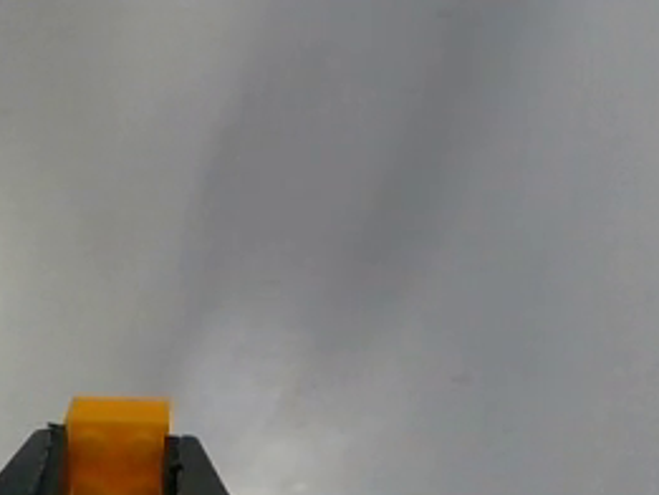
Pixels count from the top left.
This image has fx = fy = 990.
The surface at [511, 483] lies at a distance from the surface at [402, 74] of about 4.0 inches.
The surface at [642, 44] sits 9.5 inches from the camera.
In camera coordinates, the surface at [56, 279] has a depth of 8.7 inches.
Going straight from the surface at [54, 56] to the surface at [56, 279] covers 1.9 inches.
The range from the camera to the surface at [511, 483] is 9.7 inches.
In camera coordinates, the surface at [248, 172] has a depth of 8.9 inches.
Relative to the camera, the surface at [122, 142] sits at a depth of 8.7 inches.
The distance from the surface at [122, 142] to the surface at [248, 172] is 1.2 inches.
